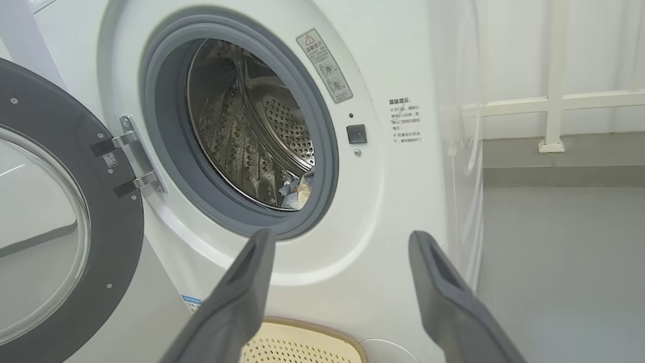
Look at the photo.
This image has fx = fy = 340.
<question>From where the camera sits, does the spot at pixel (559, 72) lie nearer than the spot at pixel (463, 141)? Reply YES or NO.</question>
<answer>NO</answer>
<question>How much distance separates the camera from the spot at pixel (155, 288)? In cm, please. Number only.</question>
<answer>105.3</answer>
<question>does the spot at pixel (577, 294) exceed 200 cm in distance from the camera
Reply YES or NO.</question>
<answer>NO</answer>
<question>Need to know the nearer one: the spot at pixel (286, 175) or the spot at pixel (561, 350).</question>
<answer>spot at pixel (561, 350)</answer>
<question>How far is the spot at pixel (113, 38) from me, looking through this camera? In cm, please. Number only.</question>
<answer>50.7</answer>
